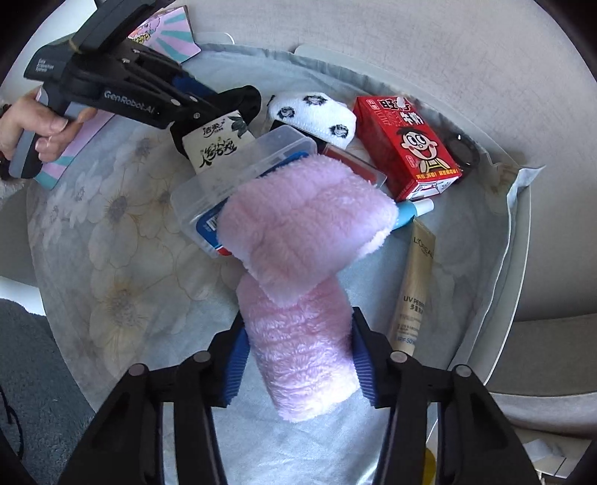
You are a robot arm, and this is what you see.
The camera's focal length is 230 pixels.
Straight-line distance, the white patterned sock located at column 317, row 112 to the round black case located at column 463, row 149: 0.121m.
Comparing how far the cream tube located at column 414, row 284 and the floral cloth located at column 123, row 239 are from the camera, the farther is the floral cloth.
The red carton located at column 407, row 146 has a depth from the camera of 0.124m.
The z-distance from the camera to pixel column 343, row 423 is 0.105m.
In camera coordinates, the white patterned sock located at column 317, row 112 has a depth of 0.135m.
The camera is separated from the round black case located at column 463, row 149 by 0.136m.
Of pixel column 261, row 353 and pixel column 428, row 288, the lower depth value goes to pixel column 261, row 353.
The camera sees pixel column 227, row 422 at a depth of 0.105m.
